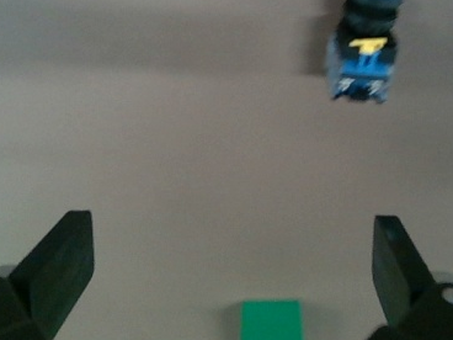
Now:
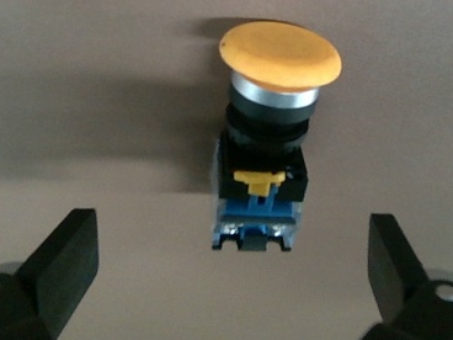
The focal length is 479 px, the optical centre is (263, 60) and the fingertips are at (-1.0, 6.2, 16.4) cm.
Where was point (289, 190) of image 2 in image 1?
[386, 55]
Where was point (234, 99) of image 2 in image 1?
out of view
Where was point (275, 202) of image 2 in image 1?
[376, 64]
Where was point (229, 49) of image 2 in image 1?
out of view
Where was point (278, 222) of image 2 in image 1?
[377, 79]
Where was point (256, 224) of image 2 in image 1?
[363, 82]
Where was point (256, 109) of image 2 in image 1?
out of view
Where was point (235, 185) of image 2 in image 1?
[349, 50]
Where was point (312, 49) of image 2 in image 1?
out of view
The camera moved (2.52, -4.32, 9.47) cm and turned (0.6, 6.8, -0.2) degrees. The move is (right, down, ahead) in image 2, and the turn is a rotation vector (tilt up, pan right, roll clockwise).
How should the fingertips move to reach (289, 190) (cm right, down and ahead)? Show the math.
In image 1: (386, 55)
Lens distortion: small
Corrected for the turn = (386, 55) rotated by (-0.6, -6.8, 0.2) degrees = (327, 60)
Shift in y = 60 - 190 = -130 px
Pixels from centre = 60 - 60 = 0 px
Depth = (focal length · move down - pixels from centre · move ahead) / shift = (479 · (-4.32) - 0 · 9.47) / (-130) = (-2069.28 - 0) / (-130) = -2069.28 / (-130) = 15.9 cm
Right of the camera = (x - centre x) · depth / focal length = (289 - 263) · 15.9 / 479 = 0.9 cm
Down from the camera = (y - centre y) · depth / focal length = (190 - 60) · 15.9 / 479 = 4.3 cm
Offset = (right, down, depth) - fingertips = (0.9, 4.3, 15.9) - (-1.0, 6.2, 16.4) = (1.9, -1.9, -0.5) cm
Would closing now pinch that exact spot? no
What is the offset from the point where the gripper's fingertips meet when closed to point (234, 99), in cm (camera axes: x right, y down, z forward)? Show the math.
In image 1: out of view, so can't triangulate
Depth by eye ≈ 15.6 cm
Right of the camera = (x - centre x) · depth / focal length = (234 - 263) · 15.6 / 479 = -0.9 cm
Down from the camera = (y - centre y) · depth / focal length = (99 - 60) · 15.6 / 479 = 1.3 cm
Offset = (right, down, depth) - fingertips = (-0.9, 1.3, 15.6) - (-1.0, 6.2, 16.4) = (0.1, -4.9, -0.8) cm
Would closing now pinch that exact spot? no
